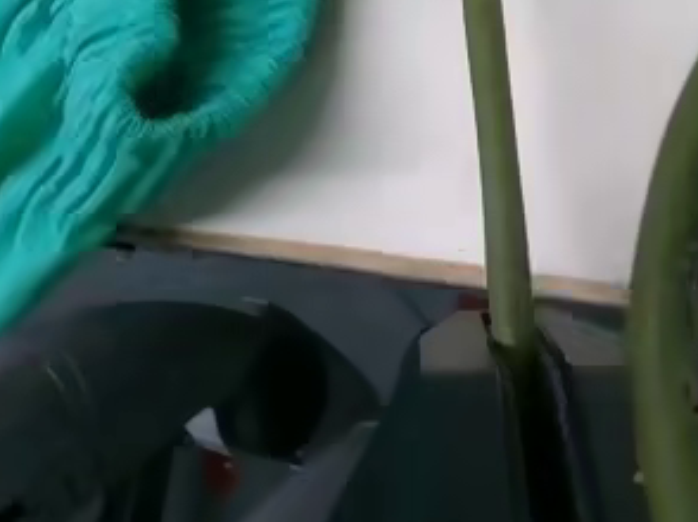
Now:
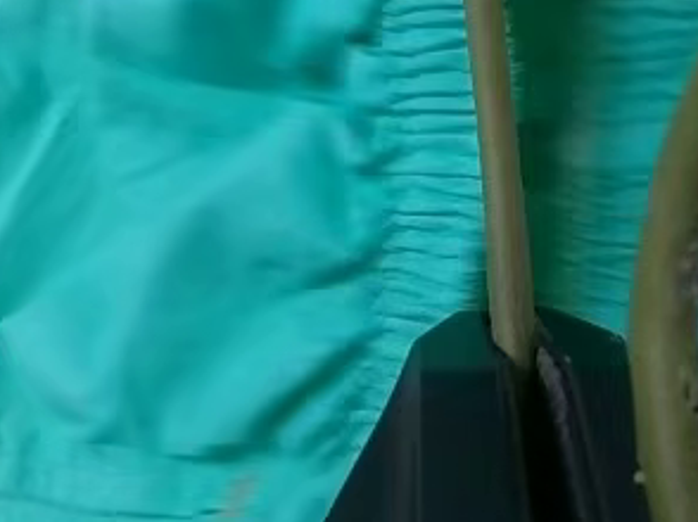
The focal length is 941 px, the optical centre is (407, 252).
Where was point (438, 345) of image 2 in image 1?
on the gripper
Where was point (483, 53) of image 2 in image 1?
moved
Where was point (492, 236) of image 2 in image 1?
moved
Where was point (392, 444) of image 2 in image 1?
on the gripper
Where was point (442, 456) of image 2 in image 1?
on the gripper
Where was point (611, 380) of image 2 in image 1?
on the gripper
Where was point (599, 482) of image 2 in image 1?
on the gripper
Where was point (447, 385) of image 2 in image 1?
on the gripper
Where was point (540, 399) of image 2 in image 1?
on the gripper
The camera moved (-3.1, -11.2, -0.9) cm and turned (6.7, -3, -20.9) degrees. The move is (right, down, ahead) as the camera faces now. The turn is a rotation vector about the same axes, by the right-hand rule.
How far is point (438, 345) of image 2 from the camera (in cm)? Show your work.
In image 1: it moves with the camera, so can't triangulate
Depth by eye ~ 7.9 cm
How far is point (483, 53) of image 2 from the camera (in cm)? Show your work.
In image 1: it moved, so can't triangulate
Depth by eye ~ 8.8 cm
